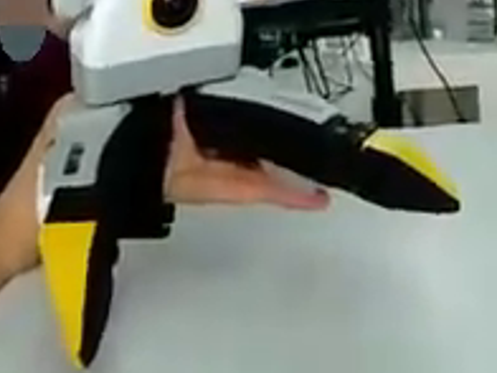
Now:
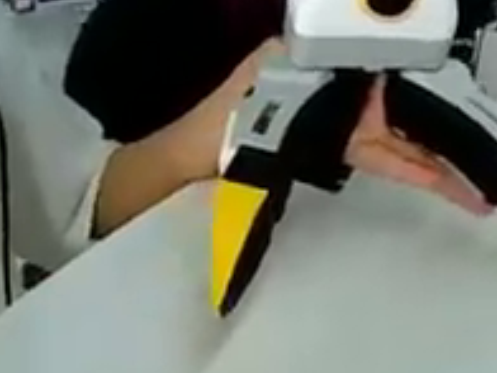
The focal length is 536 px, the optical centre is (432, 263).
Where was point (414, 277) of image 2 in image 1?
[266, 311]
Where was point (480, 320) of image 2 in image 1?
[347, 334]
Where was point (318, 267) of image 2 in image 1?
[165, 326]
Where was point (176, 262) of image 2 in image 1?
[21, 359]
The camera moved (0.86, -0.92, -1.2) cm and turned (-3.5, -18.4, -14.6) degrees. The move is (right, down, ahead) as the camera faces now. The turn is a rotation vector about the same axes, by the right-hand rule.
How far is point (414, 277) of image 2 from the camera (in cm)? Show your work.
Same point in image 1: (266, 311)
Lens distortion: too large to triangulate
Estimated depth ~ 24.5 cm
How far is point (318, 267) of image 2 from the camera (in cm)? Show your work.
Same point in image 1: (165, 326)
Lens distortion: too large to triangulate
Estimated depth ~ 25.0 cm
